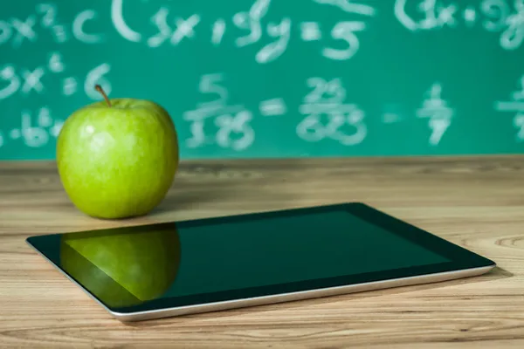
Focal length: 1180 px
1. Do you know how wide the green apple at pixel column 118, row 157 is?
8.4 centimetres.
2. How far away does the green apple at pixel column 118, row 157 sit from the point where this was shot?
78.9 centimetres.
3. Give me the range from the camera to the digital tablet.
70.0 centimetres.
